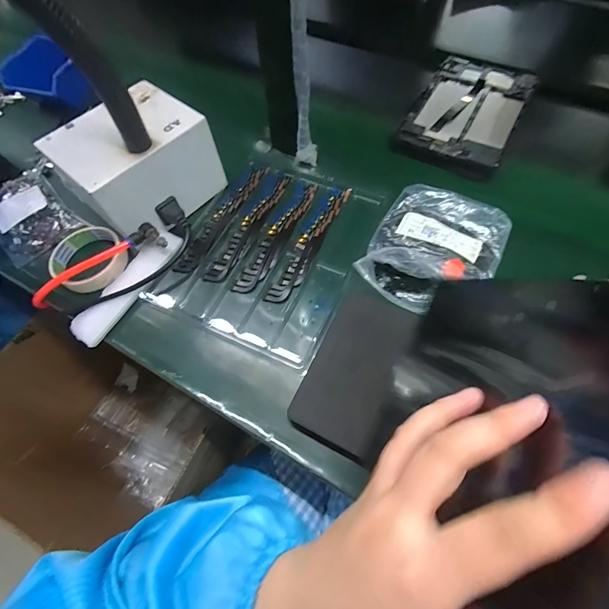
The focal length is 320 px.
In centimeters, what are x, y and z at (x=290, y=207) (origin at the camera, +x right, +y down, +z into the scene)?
(-1.9, -13.2, 43.8)

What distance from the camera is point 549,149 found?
117.2cm

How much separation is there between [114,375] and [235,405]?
0.667m

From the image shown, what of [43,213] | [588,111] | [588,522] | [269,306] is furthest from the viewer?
[588,111]

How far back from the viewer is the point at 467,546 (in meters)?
0.111

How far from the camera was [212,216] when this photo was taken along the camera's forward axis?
43.7cm

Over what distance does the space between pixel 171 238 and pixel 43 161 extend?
0.282m

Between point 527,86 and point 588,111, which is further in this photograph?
point 588,111

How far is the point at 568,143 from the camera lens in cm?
112.1

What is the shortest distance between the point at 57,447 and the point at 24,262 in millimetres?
523

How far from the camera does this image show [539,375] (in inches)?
21.26

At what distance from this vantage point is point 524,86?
51.8 centimetres

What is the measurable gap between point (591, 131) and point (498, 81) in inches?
33.35

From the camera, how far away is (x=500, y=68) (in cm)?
53.3

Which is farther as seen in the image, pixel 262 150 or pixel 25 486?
pixel 25 486

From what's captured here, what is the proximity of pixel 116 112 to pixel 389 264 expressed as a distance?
1.058ft

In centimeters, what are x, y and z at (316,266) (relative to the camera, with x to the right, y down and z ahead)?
(1.4, -4.6, 39.1)

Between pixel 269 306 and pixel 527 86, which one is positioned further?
pixel 527 86

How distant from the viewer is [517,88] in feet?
1.668

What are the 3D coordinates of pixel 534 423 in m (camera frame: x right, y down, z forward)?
(0.092, 0.047, 0.129)

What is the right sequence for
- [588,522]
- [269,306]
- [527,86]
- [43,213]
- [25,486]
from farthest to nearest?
[25,486], [527,86], [43,213], [269,306], [588,522]

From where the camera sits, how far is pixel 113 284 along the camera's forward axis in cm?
39.9

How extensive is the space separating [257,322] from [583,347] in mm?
521
